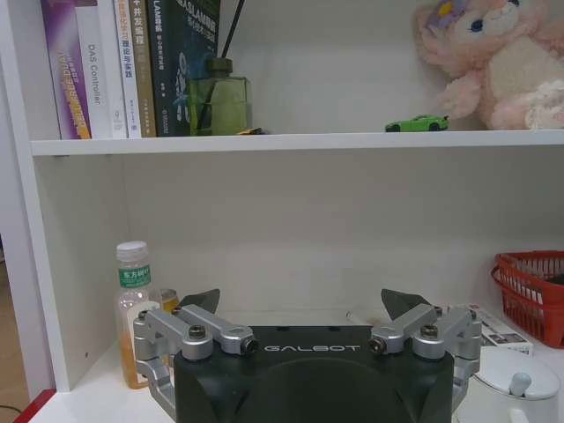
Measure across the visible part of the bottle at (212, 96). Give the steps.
True span: about 9.1 cm
Edges: (188, 98), (249, 95)
Apparent span = sqrt((249 - 188)^2 + (98 - 95)^2) = 61 px
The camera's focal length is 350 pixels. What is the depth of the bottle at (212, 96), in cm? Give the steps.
Distance = focal length * true span / apparent span = 350 * 9.1 / 61 = 52.2 cm
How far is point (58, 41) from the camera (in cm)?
44.9
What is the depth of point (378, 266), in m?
0.700
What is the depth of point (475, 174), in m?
0.665
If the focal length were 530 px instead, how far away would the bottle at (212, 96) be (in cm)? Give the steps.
Distance = focal length * true span / apparent span = 530 * 9.1 / 61 = 79.1 cm
